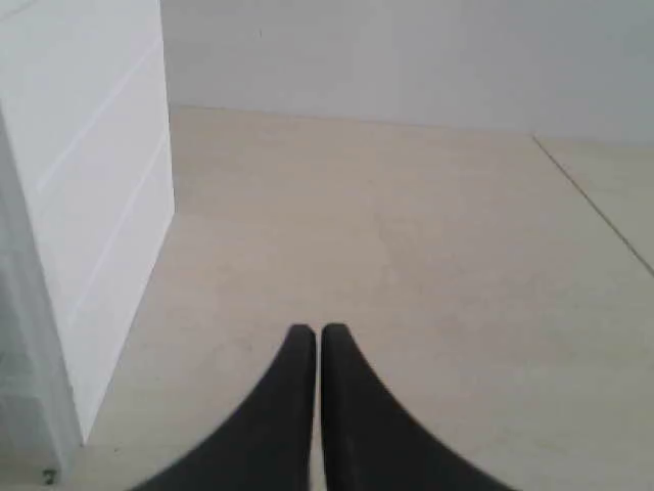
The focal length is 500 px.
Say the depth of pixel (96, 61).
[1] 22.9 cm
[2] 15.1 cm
[1]
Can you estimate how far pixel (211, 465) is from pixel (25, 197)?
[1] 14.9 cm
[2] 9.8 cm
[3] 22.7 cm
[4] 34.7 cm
[1]
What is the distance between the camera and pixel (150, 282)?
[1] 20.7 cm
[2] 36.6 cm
[2]
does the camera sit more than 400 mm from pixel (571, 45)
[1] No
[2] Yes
[2]
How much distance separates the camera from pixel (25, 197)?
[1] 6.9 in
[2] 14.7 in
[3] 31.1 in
[1]
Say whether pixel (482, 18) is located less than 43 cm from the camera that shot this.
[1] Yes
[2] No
[2]
